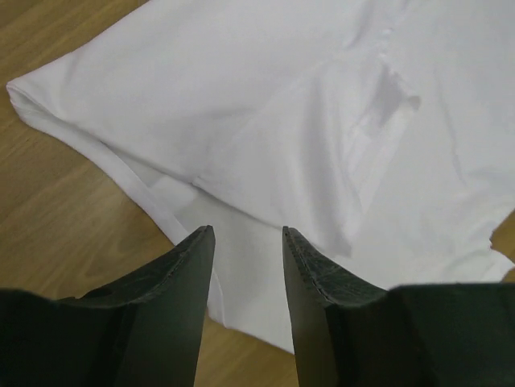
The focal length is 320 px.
Operator: My fingers vs the white fabric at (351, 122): how far apart, left to right?
[A] left by 79 millimeters
[B] right by 79 millimeters
Robot: B
Operator: How far is the white fabric from where the picture was taken?
[A] 127 millimeters
[B] 972 millimeters
[C] 251 millimeters
[D] 494 millimeters
Robot: C
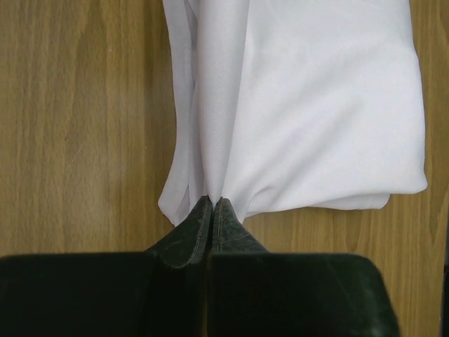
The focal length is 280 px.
Operator: My fingers vs the white fabric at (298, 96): how far apart, left to right?
[A] left by 50 millimeters
[B] right by 50 millimeters
Robot: B
Operator: How far is the white fabric from where the picture was taken?
[A] 168 millimeters
[B] 299 millimeters
[C] 531 millimeters
Robot: A
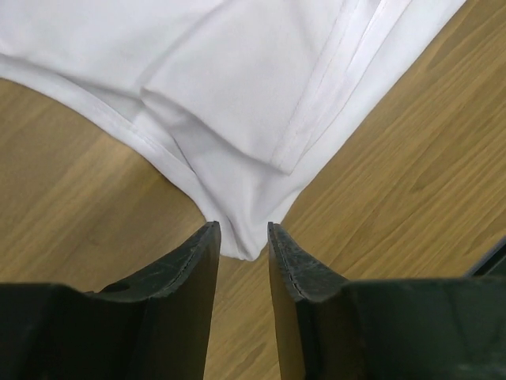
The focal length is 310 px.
Operator: My fingers vs the white fabric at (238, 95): how far apart, left to right, in millimeters?
Robot: Left by 5 millimeters.
Operator: How far is the white fabric from where the picture was taken?
[A] 112 millimeters
[B] 196 millimeters
[C] 345 millimeters
Robot: B
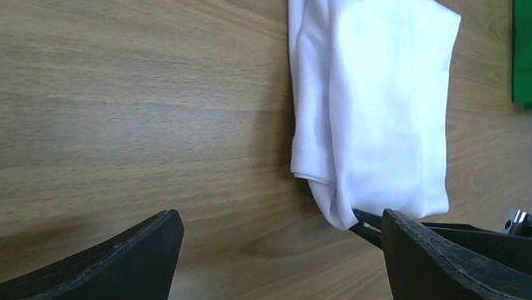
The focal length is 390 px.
Operator: My fingers vs the white fabric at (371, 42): how far apart, left to right?
[A] left by 55 millimeters
[B] right by 55 millimeters
Robot: B
Operator: How far is the white fabric from where the picture was taken?
[A] 253 millimeters
[B] 504 millimeters
Robot: A
